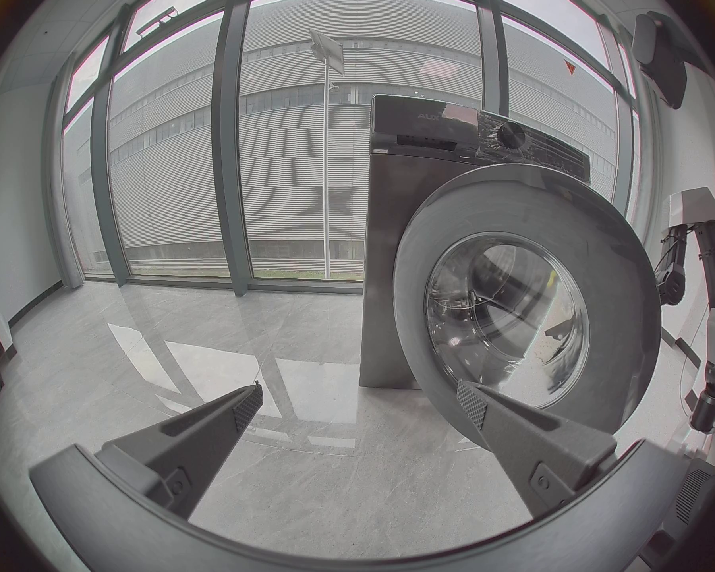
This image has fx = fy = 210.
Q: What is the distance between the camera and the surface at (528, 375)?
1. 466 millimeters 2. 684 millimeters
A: 2. 684 millimeters
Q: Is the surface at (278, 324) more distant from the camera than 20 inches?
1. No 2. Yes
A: 2. Yes
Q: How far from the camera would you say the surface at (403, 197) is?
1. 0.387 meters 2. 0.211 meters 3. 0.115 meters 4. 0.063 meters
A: 1. 0.387 meters
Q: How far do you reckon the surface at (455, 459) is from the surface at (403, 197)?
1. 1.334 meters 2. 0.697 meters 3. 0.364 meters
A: 2. 0.697 meters
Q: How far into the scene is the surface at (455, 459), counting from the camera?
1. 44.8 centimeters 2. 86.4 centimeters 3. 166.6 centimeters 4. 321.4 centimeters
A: 1. 44.8 centimeters
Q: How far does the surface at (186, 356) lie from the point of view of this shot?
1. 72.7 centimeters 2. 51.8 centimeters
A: 1. 72.7 centimeters
